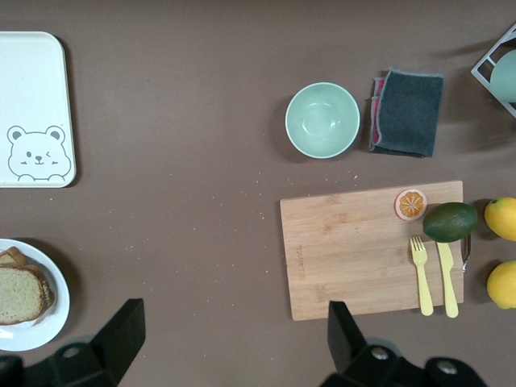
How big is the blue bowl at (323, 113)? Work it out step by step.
Physical size ~ 12.0 cm
Endpoints: (295, 147), (349, 93)
Size in the image = sqrt((349 - 295)**2 + (147 - 93)**2) = 76 px
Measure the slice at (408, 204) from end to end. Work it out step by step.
Physical size ~ 5.8 cm
Endpoints: (394, 204), (426, 204)
Size in the image = 426 - 394 = 32 px
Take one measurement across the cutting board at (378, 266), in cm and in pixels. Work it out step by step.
Physical size ~ 23.7 cm
Endpoints: (370, 190), (383, 311)
Size in the image = sqrt((383 - 370)**2 + (311 - 190)**2) = 122 px
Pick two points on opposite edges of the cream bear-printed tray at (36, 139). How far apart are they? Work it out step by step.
Physical size ~ 27.4 cm
Endpoints: (37, 31), (37, 187)
Size in the image = 187 - 31 = 156 px
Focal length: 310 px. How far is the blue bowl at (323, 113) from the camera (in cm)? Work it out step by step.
Distance = focal length * physical size / size in the image = 310 * 12.0 / 76 = 48.9 cm
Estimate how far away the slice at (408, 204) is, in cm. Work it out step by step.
Distance = focal length * physical size / size in the image = 310 * 5.8 / 32 = 56.2 cm
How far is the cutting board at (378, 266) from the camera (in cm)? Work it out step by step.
Distance = focal length * physical size / size in the image = 310 * 23.7 / 122 = 60.2 cm
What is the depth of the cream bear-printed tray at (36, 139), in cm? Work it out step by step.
Distance = focal length * physical size / size in the image = 310 * 27.4 / 156 = 54.4 cm
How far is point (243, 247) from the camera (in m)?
0.594
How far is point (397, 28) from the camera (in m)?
0.532
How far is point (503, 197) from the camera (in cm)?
56.8
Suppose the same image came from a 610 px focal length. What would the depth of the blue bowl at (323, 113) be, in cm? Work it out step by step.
Distance = focal length * physical size / size in the image = 610 * 12.0 / 76 = 96.3 cm
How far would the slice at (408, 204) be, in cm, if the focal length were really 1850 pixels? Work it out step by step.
Distance = focal length * physical size / size in the image = 1850 * 5.8 / 32 = 335.3 cm
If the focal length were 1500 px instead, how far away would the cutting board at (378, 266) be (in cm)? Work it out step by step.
Distance = focal length * physical size / size in the image = 1500 * 23.7 / 122 = 291.4 cm
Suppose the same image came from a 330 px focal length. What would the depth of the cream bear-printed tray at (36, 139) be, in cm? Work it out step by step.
Distance = focal length * physical size / size in the image = 330 * 27.4 / 156 = 58.0 cm
